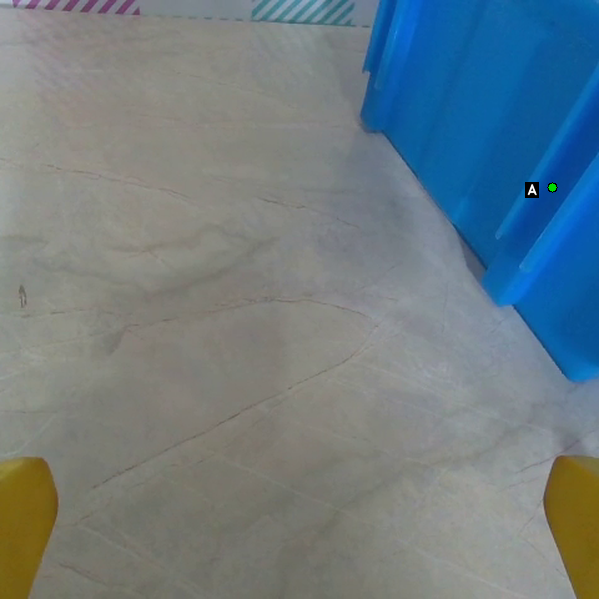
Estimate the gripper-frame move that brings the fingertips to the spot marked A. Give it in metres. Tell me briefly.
I'd say 0.093 metres right, 0.032 metres up and 0.108 metres forward.
